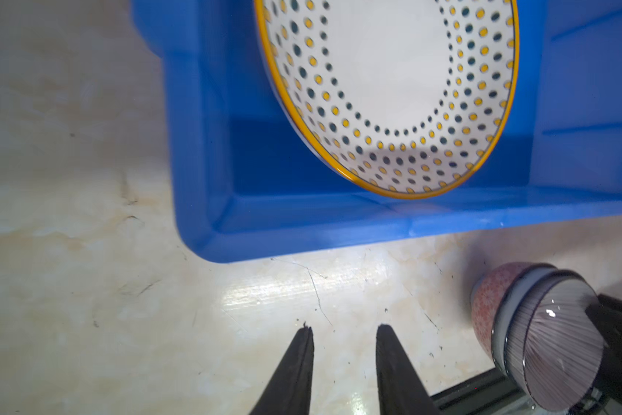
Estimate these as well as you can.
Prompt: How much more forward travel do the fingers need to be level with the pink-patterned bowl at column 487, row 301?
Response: 12.2 cm

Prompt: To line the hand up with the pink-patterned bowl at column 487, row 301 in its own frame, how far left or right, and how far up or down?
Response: 15.2 cm right, 11.2 cm down

